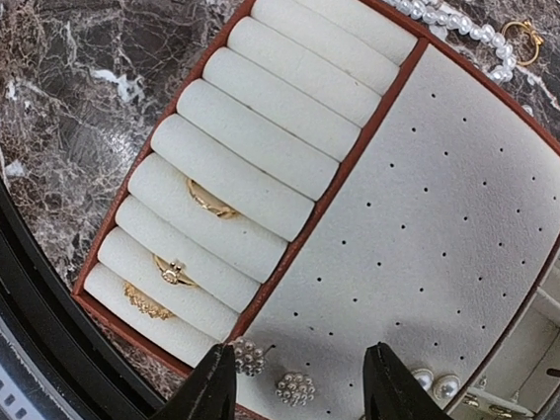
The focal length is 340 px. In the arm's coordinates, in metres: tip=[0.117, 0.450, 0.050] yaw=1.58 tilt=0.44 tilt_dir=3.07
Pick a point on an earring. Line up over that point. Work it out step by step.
Earring: at (295, 389)
Spot straight below the gripper: (299, 341)
Error right in the picture ~ -0.001 m
Error up in the picture ~ -0.019 m
Picture right, in the arm's axes = (cos(yaw), sin(yaw)) = (cos(1.58), sin(1.58)) = (-0.009, 1.000)
Picture up, in the arm's axes = (-sin(yaw), cos(yaw)) = (-1.000, -0.009)
Move = error right * picture right + error up * picture up = -0.001 * (-0.009, 1.000) + (-0.019) * (-1.000, -0.009) = (0.019, -0.001) m
New position = tip + move = (0.117, 0.450) + (0.019, -0.001) = (0.136, 0.449) m
Distance to move = sqrt(0.019**2 + (-0.001)**2) = 0.019 m
Lined up before the move (within 0.02 m)? 0.019 < 0.02, so yes
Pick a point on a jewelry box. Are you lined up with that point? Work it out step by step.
Jewelry box: at (338, 192)
Spot straight below the gripper: (299, 341)
Error right in the picture ~ 0.013 m
Error up in the picture ~ 0.051 m
Picture right, in the arm's axes = (cos(yaw), sin(yaw)) = (cos(1.58), sin(1.58)) = (-0.009, 1.000)
Picture up, in the arm's axes = (-sin(yaw), cos(yaw)) = (-1.000, -0.009)
Move = error right * picture right + error up * picture up = 0.013 * (-0.009, 1.000) + 0.051 * (-1.000, -0.009) = (-0.051, 0.013) m
New position = tip + move = (0.117, 0.450) + (-0.051, 0.013) = (0.066, 0.463) m
Distance to move = sqrt((-0.051)**2 + 0.013**2) = 0.053 m
Lined up (within 0.02 m)? 0.053 >= 0.02, so no
